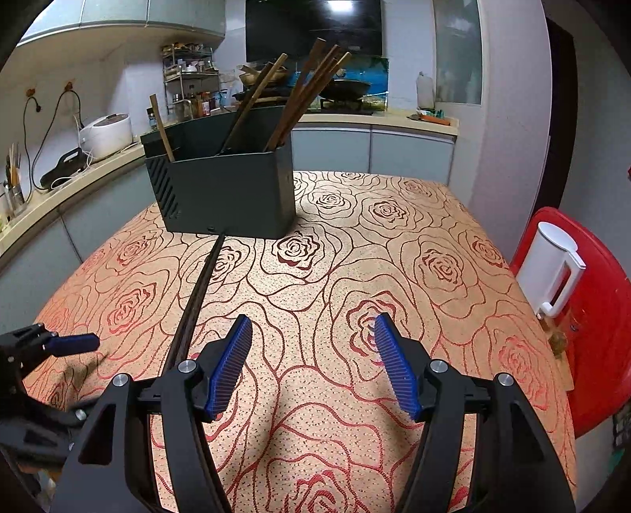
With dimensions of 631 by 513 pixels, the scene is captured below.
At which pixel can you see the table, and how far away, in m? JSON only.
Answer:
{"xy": [395, 256], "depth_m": 0.275}

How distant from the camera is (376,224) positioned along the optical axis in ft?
1.105

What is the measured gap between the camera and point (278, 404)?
0.472 ft

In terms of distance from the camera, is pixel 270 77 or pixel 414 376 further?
pixel 270 77

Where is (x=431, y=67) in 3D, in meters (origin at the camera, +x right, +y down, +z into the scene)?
(0.728, -1.176, 1.049)

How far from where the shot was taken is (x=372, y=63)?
44.73 inches

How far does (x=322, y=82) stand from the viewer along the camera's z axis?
22.3 centimetres

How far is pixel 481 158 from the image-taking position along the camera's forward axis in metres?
0.649

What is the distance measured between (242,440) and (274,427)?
2.4 cm

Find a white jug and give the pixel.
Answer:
(554, 272)

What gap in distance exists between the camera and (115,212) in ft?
2.041

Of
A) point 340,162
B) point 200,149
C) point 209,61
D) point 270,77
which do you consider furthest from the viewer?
point 209,61

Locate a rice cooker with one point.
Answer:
[105, 133]

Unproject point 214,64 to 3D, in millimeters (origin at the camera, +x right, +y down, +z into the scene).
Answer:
(-704, -1356, 1214)

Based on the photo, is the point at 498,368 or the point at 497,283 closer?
the point at 498,368

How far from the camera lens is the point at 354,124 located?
0.944m

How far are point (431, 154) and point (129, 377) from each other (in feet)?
3.803

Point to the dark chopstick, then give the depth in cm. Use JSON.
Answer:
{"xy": [201, 284], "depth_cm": 23.7}

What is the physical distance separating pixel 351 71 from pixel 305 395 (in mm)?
1653

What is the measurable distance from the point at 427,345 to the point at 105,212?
3.001 ft

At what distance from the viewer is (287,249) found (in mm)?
292
